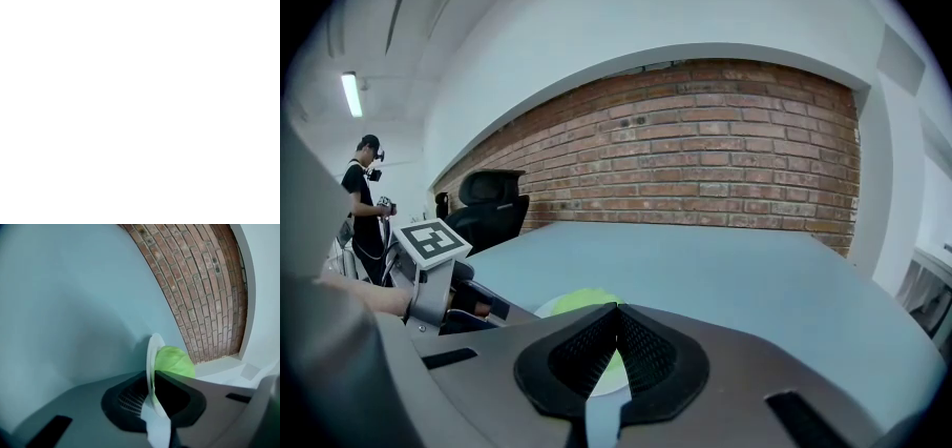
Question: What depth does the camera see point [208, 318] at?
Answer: 51.4 cm

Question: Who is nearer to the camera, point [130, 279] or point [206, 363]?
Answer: point [130, 279]

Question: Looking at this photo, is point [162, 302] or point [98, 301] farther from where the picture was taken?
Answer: point [162, 302]

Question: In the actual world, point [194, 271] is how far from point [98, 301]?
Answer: 60.6 cm

